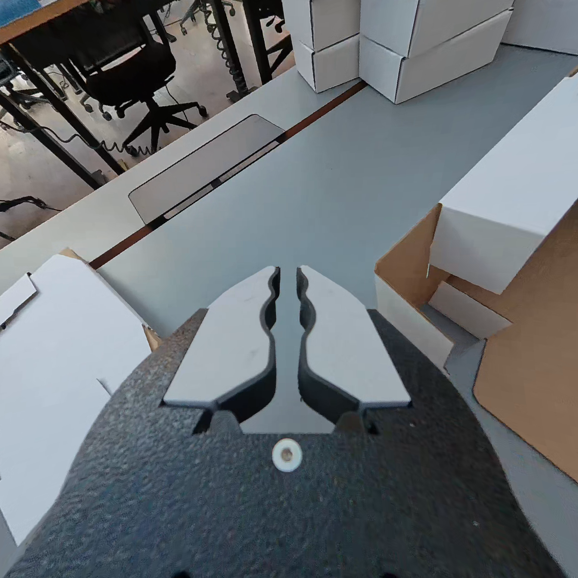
From this vantage point, how far off is the surface at [412, 34] (mm)? Leave out the unit.
Answer: 283
Estimate the true distance between the surface at [515, 26] and the surface at [127, 158]. Answer in mm. Leave out the unit.
Answer: 2286
The surface at [126, 409] is how far from the camera (mm)? Leave out the unit.
Answer: 60
